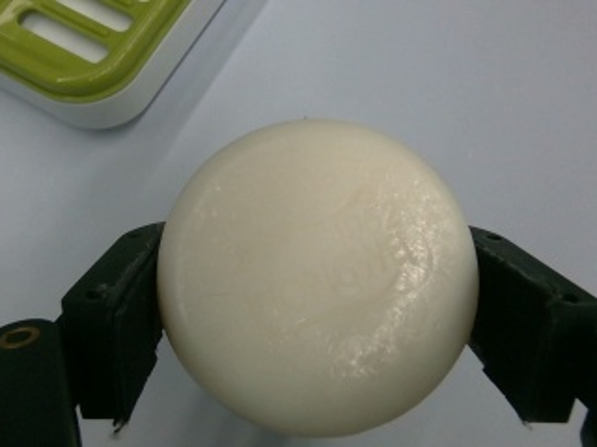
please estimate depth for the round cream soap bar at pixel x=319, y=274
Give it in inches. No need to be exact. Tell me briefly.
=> From the lens, the round cream soap bar at pixel x=319, y=274 is about 3 inches away.
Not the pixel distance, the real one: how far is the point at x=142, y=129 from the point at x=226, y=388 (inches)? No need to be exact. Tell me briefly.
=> As the crow flies, the point at x=142, y=129 to the point at x=226, y=388 is 5 inches.
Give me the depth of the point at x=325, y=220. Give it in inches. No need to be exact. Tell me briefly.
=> Seen from the camera, the point at x=325, y=220 lies at a depth of 3 inches.
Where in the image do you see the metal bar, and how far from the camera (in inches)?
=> I can't tell, because I don't see any metal bar.
